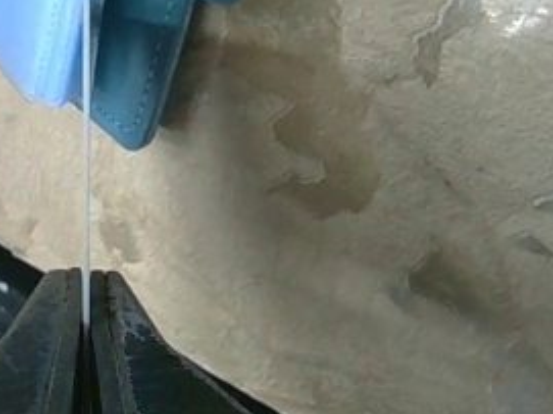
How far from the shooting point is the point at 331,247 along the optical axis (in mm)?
169

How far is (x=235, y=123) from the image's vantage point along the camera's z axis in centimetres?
17.1

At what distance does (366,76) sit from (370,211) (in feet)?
0.081

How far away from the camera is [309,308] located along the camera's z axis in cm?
17.9

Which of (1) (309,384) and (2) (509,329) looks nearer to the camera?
(2) (509,329)

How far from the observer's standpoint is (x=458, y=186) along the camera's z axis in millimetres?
148

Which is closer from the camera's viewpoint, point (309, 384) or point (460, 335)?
point (460, 335)

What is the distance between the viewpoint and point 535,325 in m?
0.150

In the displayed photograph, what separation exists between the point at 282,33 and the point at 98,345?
7.3cm

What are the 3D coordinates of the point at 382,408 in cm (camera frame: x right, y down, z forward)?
(1.9, 3.8, 17.7)

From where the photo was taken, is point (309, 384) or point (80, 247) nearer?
point (309, 384)

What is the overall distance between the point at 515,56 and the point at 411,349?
59mm

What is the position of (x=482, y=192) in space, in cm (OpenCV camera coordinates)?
(3.1, -0.3, 14.6)

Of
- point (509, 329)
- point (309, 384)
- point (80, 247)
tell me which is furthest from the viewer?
point (80, 247)

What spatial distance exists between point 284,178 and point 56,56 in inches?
1.91

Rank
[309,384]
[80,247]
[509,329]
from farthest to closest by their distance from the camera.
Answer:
[80,247] > [309,384] > [509,329]

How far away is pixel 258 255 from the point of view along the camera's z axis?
0.596ft

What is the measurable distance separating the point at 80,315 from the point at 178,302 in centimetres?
8.9

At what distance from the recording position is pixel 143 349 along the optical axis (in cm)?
10.3

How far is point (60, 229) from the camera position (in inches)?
8.73

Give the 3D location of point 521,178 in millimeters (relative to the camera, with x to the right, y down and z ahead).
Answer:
(35, -5, 141)

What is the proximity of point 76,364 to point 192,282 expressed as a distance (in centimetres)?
9.9

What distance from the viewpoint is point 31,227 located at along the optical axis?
0.753 ft
